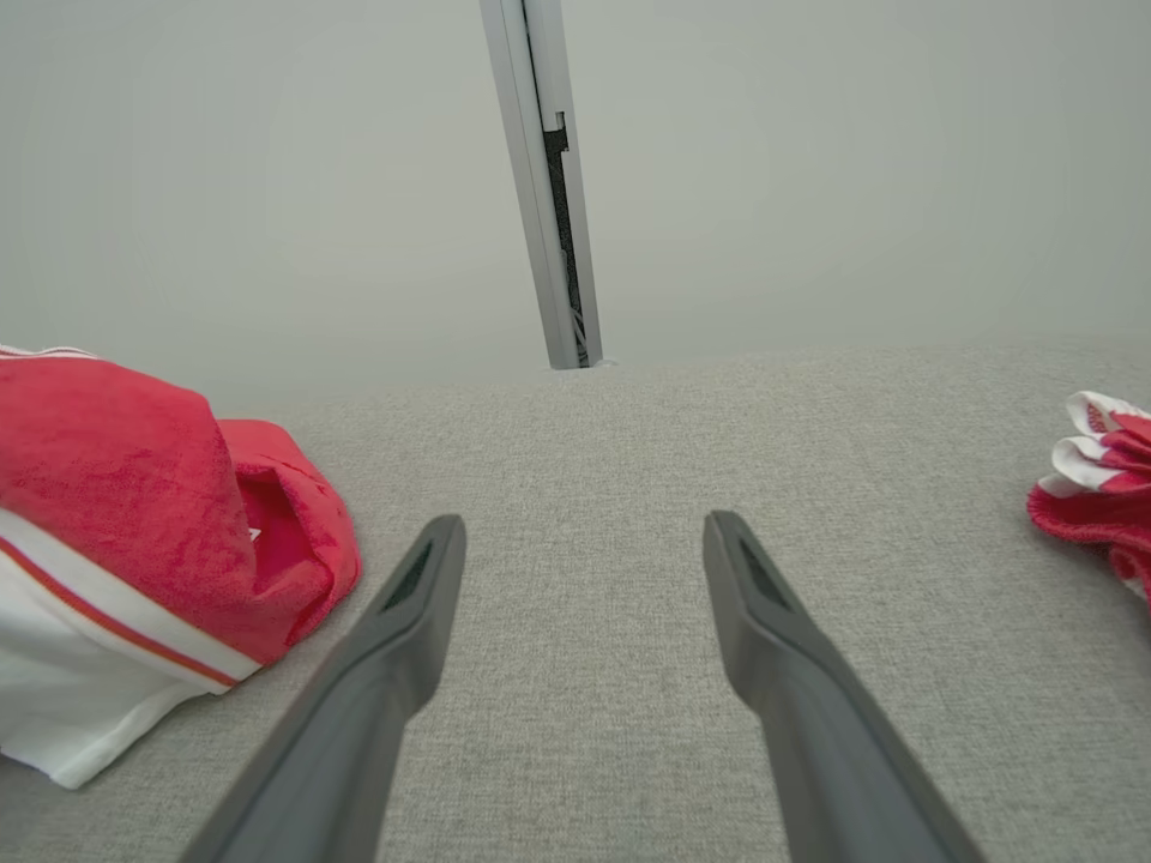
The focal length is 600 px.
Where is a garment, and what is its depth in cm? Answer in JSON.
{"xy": [94, 555], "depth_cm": 16.4}
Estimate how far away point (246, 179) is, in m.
0.599
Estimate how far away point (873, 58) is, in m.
0.505
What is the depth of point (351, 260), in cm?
63.8
